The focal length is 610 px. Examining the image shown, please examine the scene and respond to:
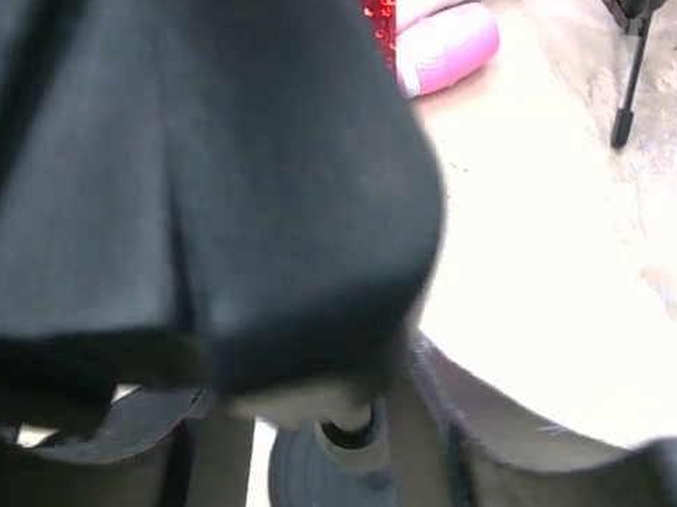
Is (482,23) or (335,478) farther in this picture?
(482,23)

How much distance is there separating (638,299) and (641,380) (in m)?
0.045

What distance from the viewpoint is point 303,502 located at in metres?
0.292

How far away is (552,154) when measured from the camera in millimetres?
377

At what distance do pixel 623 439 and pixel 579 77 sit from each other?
0.755ft

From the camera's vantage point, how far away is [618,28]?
0.416 m

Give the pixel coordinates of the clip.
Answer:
(139, 143)

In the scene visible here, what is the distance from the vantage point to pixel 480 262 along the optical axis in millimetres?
350

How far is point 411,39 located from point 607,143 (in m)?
0.137

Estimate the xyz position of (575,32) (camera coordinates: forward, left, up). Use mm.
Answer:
(418, -162, 152)

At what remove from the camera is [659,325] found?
323 millimetres

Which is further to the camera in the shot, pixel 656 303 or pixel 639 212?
pixel 639 212

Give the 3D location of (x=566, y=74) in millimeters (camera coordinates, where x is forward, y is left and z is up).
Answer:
(403, -150, 118)

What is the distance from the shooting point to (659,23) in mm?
415

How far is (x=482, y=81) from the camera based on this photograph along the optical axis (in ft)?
1.338

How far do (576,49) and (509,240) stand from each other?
154 millimetres

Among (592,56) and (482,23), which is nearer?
(482,23)

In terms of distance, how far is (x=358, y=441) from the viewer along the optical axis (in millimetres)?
168
